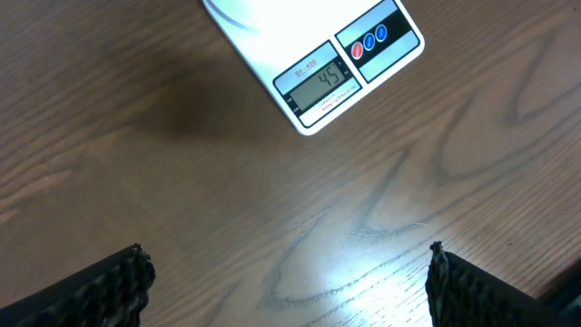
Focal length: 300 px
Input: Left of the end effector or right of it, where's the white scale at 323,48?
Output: right
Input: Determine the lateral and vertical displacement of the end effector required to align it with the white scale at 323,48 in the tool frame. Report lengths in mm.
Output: right 29 millimeters / up 48 millimeters
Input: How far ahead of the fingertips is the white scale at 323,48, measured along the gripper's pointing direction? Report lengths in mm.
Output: 220 millimeters
